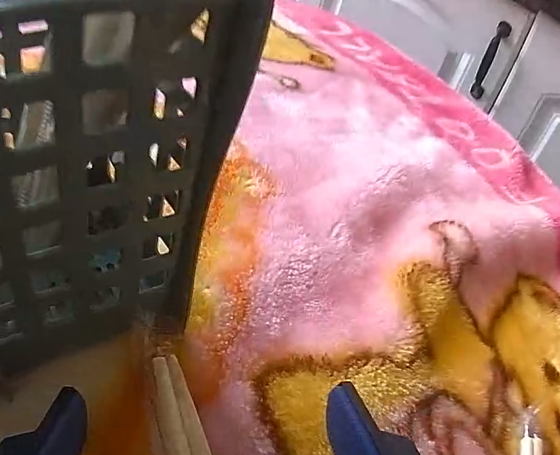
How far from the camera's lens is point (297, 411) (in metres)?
0.128

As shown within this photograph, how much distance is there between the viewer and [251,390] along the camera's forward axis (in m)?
0.129

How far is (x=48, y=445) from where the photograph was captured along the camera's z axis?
0.250 feet

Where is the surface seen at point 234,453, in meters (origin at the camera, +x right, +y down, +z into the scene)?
(-0.011, 0.063, 0.113)

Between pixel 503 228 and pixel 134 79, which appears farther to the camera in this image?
pixel 503 228

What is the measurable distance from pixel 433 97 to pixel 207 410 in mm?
347

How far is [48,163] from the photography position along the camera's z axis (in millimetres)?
71

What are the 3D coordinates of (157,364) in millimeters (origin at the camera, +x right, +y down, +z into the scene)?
(-36, 40, 124)

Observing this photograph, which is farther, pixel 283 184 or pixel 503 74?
pixel 503 74

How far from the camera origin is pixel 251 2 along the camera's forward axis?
7.2 cm

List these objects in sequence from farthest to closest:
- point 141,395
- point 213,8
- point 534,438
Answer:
point 534,438 → point 141,395 → point 213,8

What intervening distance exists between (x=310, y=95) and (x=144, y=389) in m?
0.235

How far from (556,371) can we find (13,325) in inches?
8.90

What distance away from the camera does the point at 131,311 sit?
121 millimetres

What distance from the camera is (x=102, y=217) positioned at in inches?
3.79

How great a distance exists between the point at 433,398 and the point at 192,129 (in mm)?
124

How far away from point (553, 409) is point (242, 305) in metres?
0.149

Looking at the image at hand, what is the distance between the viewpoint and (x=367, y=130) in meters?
0.284

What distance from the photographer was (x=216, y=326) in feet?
0.468

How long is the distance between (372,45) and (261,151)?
287 mm

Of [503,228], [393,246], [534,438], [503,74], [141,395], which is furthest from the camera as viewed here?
[503,74]

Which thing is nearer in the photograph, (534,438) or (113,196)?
(113,196)

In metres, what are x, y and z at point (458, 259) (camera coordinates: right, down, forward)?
(0.083, 0.012, 0.195)
